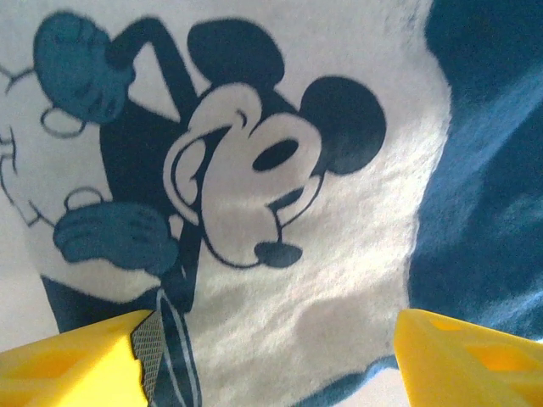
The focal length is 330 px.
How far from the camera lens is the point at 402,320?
8.9 centimetres

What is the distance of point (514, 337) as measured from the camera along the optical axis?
71 mm

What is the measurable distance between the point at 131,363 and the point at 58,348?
0.016 metres

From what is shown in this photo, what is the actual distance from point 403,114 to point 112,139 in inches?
3.38

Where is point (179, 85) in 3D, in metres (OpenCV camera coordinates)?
(-0.025, -0.032, 0.092)

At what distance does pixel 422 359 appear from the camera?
0.077m

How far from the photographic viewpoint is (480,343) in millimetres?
70

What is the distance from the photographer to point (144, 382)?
0.276ft

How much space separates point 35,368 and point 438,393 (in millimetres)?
84

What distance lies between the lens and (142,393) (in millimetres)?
83

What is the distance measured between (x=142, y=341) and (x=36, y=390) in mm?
27

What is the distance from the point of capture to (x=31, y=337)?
10.2 centimetres

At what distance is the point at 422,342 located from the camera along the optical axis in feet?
0.254

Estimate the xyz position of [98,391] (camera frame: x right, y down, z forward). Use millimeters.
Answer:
(-34, 37, 64)

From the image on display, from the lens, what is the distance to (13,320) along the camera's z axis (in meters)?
0.099

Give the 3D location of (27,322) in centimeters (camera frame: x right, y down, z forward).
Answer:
(-7.4, 3.6, 10.0)
